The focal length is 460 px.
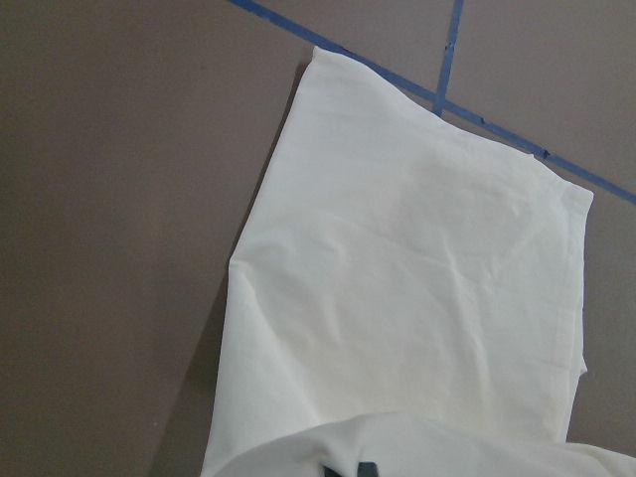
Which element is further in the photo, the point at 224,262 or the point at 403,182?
the point at 403,182

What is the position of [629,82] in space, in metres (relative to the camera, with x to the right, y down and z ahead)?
(0.352, -0.179, 0.521)

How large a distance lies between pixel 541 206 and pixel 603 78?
194 millimetres

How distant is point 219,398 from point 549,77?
442mm

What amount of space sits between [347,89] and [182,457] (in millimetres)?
295

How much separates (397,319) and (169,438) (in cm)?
18.4

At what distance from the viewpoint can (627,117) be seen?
0.51 meters

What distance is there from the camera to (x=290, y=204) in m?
0.34

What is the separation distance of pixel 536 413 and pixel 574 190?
0.22 metres

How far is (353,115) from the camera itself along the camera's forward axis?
0.38 m

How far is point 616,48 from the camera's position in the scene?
523 mm

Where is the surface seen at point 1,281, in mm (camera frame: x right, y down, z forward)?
(-190, 24, 276)

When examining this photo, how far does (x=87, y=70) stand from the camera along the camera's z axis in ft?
1.03

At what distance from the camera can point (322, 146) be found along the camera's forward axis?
362mm

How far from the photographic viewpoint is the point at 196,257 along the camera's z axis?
319 millimetres

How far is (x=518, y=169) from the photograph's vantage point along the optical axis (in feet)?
1.41

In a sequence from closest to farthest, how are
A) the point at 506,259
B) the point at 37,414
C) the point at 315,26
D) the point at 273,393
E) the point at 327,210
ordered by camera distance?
the point at 37,414 < the point at 273,393 < the point at 327,210 < the point at 315,26 < the point at 506,259

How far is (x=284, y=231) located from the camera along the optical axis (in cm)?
34.0

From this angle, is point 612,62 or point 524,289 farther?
point 612,62

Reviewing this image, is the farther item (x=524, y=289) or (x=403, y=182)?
(x=524, y=289)

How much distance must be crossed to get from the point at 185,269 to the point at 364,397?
160mm

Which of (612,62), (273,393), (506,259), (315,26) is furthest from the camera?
(612,62)

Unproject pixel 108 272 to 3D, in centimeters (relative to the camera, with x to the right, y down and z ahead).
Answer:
(-13.5, 2.0, 29.8)
